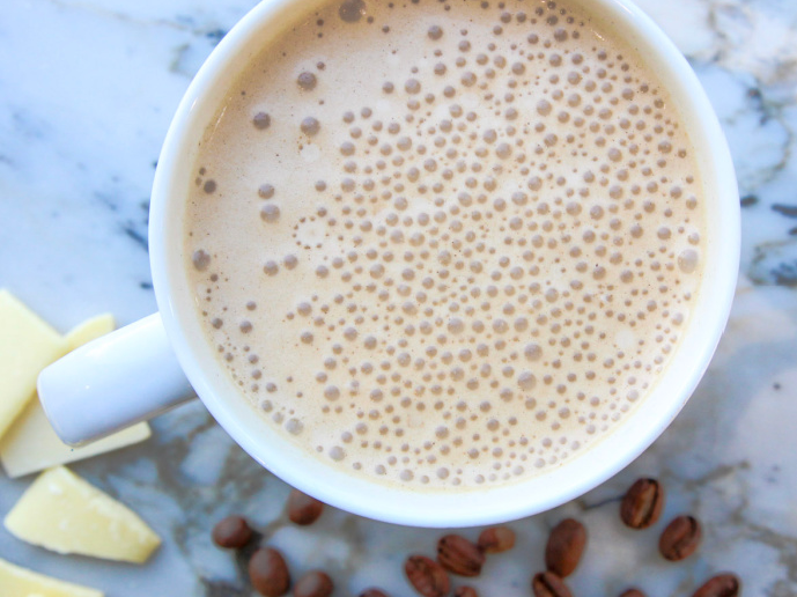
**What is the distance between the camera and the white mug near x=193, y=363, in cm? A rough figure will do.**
17

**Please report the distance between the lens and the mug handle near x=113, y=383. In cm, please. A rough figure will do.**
17

